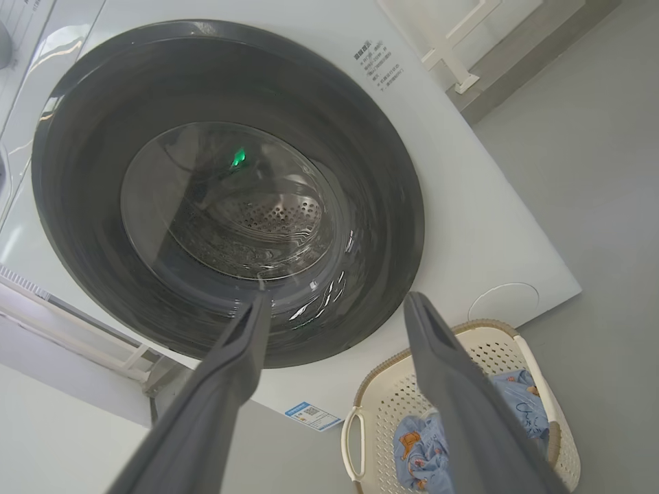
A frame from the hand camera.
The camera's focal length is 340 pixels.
Between the door located at (226, 192) and point (92, 167), the distance is 16cm.
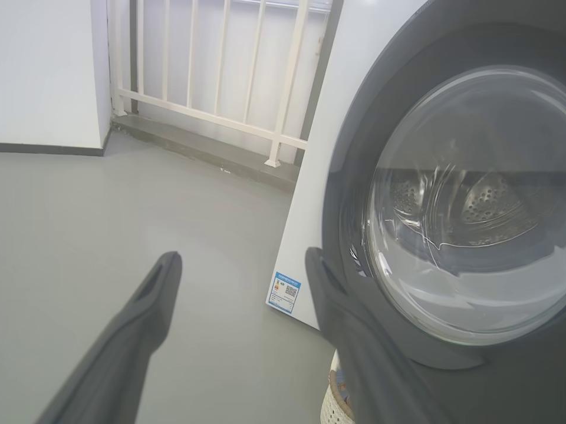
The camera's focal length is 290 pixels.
Between the white railing located at (221, 60) and point (60, 56), the distance is 75cm.
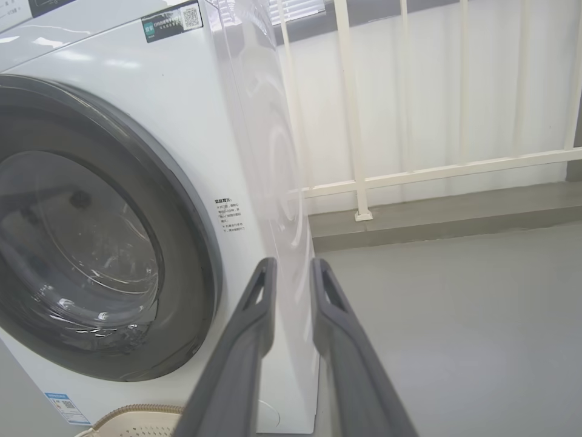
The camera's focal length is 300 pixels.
Between the white railing located at (353, 122) and point (341, 118), the distance is 8cm.
